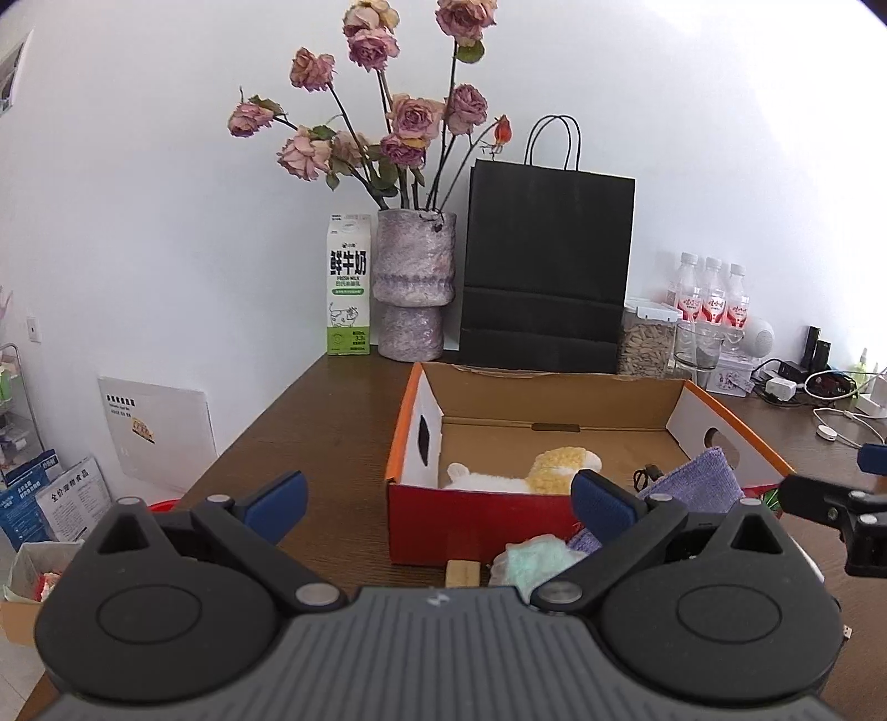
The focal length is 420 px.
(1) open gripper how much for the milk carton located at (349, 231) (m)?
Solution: 0.069m
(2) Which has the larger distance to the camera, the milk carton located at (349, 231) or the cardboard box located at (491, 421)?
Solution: the milk carton
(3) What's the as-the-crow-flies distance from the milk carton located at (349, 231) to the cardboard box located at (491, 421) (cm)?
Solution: 37.7cm
